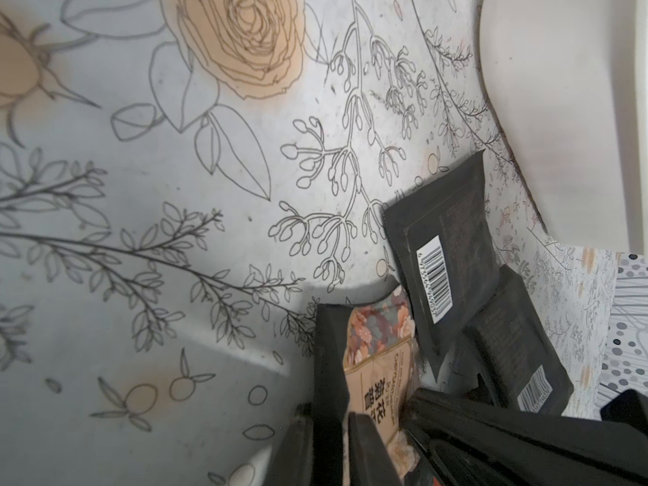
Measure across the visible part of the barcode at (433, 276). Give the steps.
Real size ≈ 3.6 cm
Edges: (427, 242), (442, 318)
Size in pixels = √((442 - 427)² + (318 - 242)²) = 77 px
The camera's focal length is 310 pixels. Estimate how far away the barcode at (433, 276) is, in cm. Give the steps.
Distance from the camera = focal length · real size / size in pixels = 310 · 3.6 / 77 = 14.5 cm
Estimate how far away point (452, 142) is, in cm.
15.5
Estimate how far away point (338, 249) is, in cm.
11.1
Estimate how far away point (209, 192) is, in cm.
8.0
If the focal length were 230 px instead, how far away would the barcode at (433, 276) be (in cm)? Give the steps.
Distance from the camera = focal length · real size / size in pixels = 230 · 3.6 / 77 = 10.8 cm
